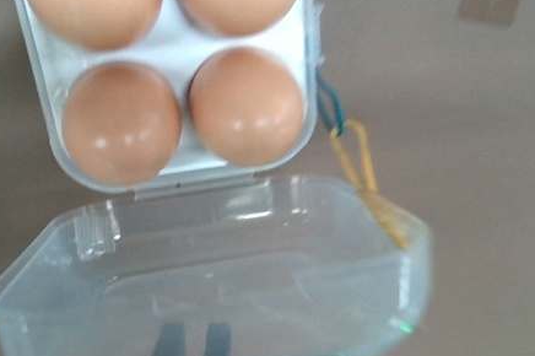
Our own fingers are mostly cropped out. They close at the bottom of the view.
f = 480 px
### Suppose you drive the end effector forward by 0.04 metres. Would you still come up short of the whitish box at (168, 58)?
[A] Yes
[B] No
B

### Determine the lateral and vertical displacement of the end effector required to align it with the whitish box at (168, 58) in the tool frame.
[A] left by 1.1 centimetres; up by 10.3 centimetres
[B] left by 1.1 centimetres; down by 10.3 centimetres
A

